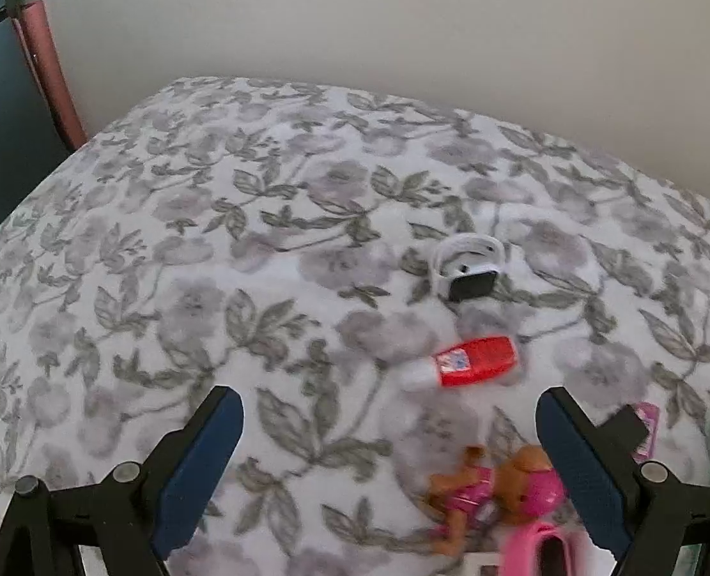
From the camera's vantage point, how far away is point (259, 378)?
0.862 ft

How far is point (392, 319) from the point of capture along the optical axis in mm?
281

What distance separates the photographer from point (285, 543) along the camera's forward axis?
0.635 ft

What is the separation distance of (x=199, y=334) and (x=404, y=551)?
0.694ft

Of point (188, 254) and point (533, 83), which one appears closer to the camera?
point (188, 254)

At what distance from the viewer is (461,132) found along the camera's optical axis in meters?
0.418

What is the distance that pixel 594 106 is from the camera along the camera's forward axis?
1.225 ft

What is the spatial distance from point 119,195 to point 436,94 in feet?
1.438

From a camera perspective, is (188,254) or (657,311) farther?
(188,254)

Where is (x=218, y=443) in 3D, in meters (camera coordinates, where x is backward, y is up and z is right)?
(-0.094, -0.041, -0.037)

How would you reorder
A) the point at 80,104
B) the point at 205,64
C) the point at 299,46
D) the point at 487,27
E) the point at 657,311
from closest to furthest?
the point at 657,311, the point at 487,27, the point at 299,46, the point at 205,64, the point at 80,104

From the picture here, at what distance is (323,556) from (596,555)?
0.153 metres

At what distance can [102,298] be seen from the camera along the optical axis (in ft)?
1.063

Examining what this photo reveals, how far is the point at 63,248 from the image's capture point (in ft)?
1.251

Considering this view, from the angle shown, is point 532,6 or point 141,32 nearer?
point 532,6

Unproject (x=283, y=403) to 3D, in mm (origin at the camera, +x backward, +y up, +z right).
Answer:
(-249, -76, -48)

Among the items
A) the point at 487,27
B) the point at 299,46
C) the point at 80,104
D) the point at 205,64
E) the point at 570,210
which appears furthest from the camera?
the point at 80,104

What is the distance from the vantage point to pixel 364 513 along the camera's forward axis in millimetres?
203

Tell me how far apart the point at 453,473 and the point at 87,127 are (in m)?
1.616

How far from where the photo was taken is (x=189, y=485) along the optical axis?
0.077 metres

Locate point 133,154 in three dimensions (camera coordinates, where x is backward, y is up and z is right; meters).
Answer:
(-0.487, 0.193, -0.329)

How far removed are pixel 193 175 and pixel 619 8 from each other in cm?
53.0

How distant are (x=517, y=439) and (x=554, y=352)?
0.232ft
